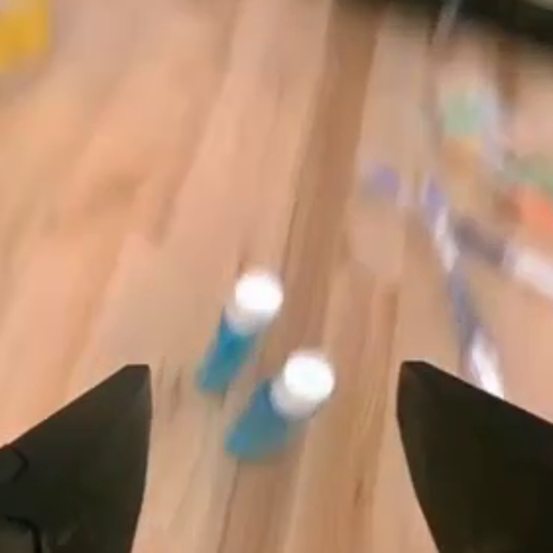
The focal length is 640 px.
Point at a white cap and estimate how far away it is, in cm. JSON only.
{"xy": [306, 380], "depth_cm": 26.7}
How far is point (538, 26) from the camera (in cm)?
56.5
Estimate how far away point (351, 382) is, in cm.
37.4
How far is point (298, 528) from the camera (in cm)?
32.7
